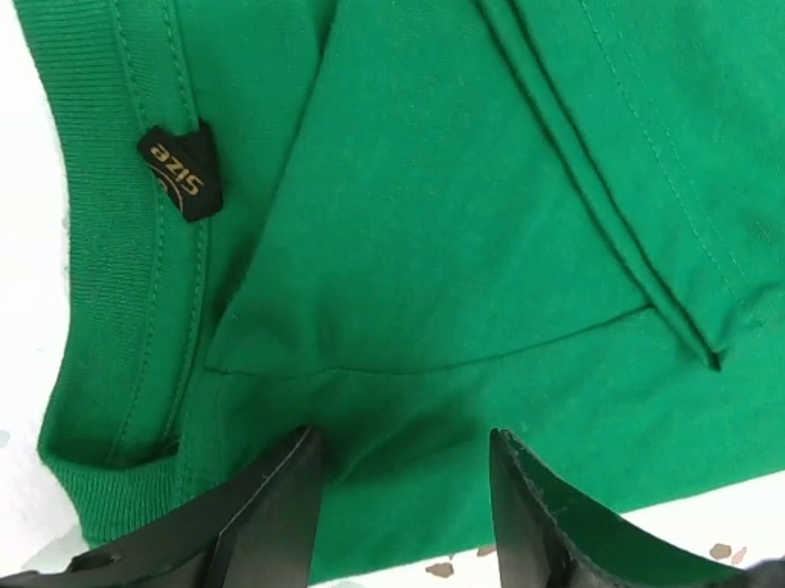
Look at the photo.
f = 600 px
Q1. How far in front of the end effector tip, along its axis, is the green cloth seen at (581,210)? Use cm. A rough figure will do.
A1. The green cloth seen at (581,210): 5 cm.

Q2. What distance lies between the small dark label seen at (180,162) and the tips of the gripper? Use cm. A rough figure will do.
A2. My estimate: 8 cm.

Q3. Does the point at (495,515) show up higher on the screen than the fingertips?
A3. Nope.

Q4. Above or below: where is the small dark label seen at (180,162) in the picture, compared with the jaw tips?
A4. In the picture, the small dark label seen at (180,162) is above the jaw tips.

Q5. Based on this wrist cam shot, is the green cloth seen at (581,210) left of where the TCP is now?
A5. nope

